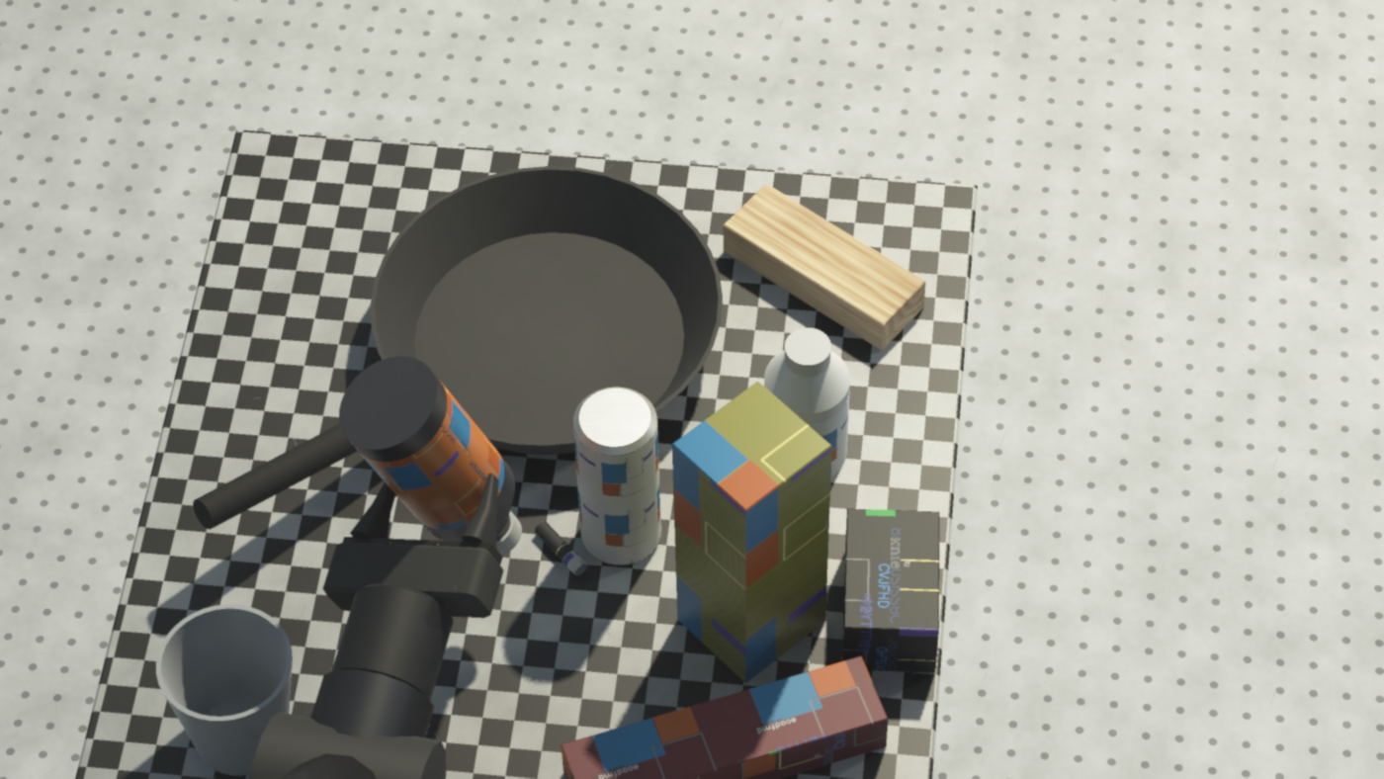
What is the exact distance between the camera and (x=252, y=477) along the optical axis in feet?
7.129

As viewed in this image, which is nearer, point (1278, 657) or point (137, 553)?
point (137, 553)

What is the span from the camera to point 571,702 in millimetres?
2150

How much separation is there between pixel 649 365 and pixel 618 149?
3.241 feet

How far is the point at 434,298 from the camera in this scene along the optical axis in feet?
7.675

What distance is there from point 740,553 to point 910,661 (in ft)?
0.568

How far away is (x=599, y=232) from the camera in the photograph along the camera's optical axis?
2.366 metres

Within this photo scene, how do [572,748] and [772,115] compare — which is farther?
[772,115]

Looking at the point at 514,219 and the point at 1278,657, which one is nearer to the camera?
the point at 514,219

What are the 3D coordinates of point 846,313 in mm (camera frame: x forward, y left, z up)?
(2310, -106, 52)

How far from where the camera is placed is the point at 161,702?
7.066ft

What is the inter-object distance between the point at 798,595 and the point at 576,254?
0.357 metres

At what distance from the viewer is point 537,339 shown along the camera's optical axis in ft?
7.601

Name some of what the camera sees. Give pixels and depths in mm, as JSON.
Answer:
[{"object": "battery", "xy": [561, 548], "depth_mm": 2207}]

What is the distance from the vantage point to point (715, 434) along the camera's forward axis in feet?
6.656

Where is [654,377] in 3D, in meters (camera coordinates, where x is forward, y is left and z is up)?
(2.296, 0.025, 0.008)

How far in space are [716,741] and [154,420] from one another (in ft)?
3.707

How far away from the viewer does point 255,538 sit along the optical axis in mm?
2227
